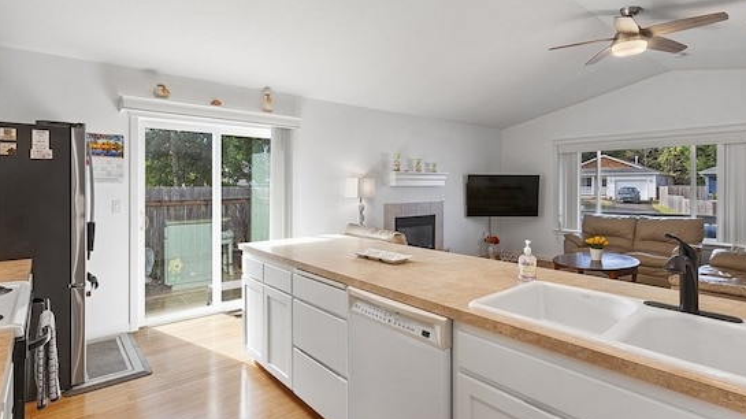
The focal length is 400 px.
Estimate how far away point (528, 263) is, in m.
1.850
